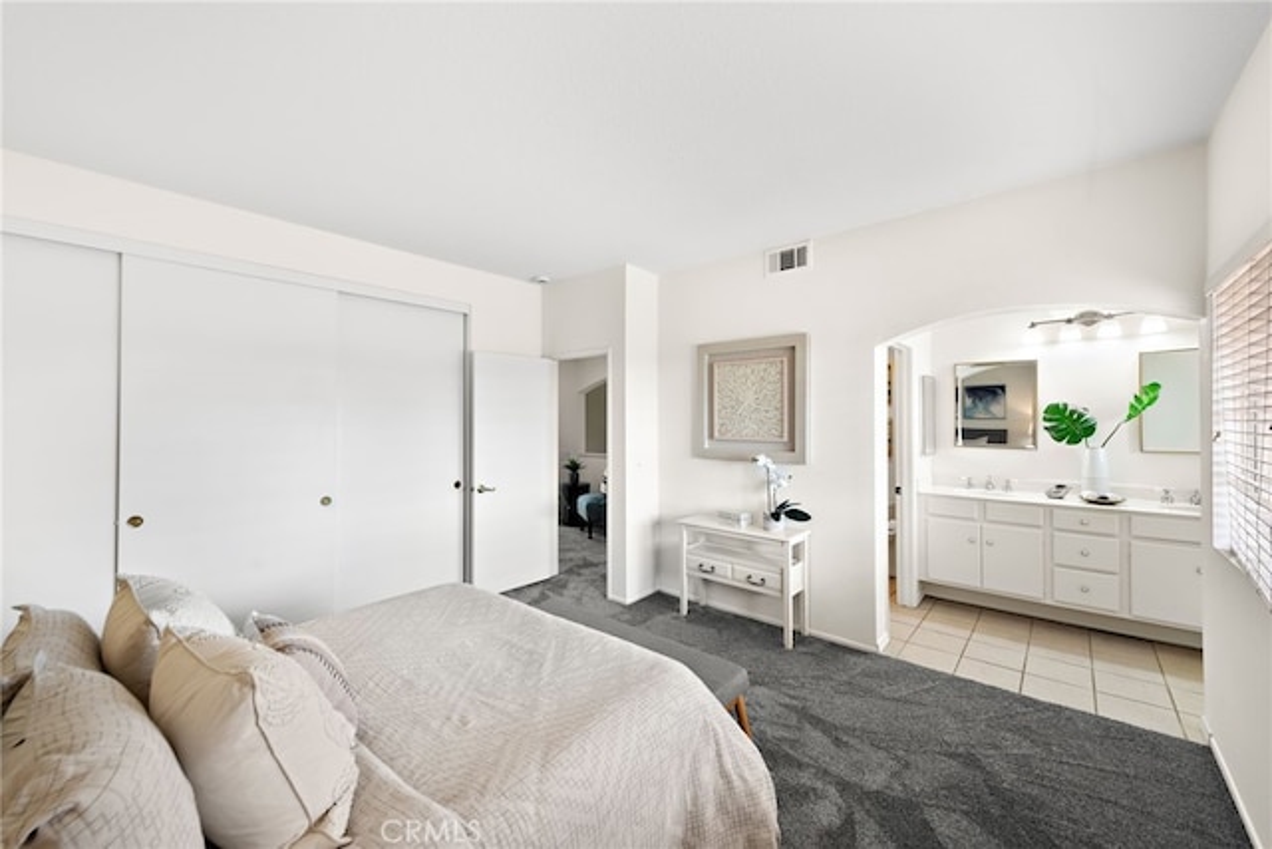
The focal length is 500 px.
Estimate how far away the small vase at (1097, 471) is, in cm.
334.0
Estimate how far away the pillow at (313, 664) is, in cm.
129.9
